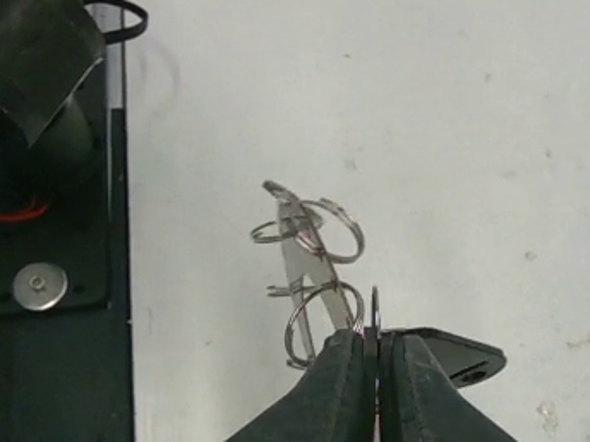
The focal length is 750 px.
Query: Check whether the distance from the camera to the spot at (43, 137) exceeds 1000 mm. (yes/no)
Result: no
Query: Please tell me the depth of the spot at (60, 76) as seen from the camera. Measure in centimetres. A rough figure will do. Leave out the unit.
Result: 37
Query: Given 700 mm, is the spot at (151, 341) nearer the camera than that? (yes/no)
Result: yes
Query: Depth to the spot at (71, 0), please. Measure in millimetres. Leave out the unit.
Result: 372
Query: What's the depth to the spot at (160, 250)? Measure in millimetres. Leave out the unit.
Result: 454
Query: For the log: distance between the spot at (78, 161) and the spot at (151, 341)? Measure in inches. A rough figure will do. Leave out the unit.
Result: 4
